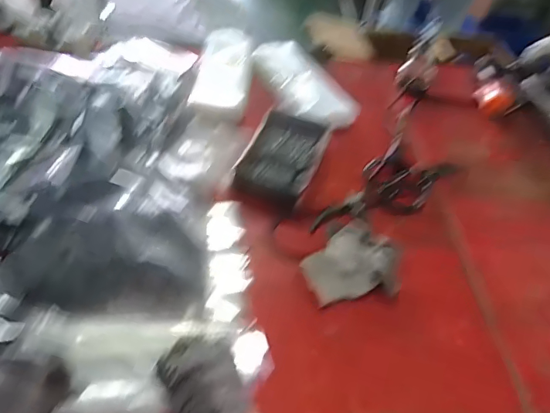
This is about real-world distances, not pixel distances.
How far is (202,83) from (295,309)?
1.702 ft

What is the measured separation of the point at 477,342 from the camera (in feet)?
2.025

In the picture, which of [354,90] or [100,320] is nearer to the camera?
[100,320]

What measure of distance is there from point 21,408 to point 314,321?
0.344m

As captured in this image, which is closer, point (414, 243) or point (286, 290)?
point (286, 290)

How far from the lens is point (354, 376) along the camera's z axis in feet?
1.868

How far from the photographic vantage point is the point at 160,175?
0.701 metres

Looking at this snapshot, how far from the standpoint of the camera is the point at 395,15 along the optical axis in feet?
7.152

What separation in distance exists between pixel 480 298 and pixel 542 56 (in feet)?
2.347

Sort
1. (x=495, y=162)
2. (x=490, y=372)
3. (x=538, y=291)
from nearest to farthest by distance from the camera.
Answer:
(x=490, y=372)
(x=538, y=291)
(x=495, y=162)

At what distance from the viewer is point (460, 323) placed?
0.631 metres

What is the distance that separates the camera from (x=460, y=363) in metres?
0.598

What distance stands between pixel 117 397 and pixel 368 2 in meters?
2.266

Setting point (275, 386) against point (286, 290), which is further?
point (286, 290)

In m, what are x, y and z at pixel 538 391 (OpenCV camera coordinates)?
(0.335, 0.235, 0.582)

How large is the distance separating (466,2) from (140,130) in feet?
6.026

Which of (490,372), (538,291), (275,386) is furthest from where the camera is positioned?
(538,291)

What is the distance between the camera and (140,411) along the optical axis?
1.623ft

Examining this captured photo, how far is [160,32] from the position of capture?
111.5cm

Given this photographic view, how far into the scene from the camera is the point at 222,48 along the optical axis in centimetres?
100.2

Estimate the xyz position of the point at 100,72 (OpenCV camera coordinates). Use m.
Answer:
(-0.321, -0.246, 0.809)

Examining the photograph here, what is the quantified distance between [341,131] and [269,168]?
8.86 inches

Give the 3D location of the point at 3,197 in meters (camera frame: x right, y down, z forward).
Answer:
(-0.352, -0.012, 0.577)
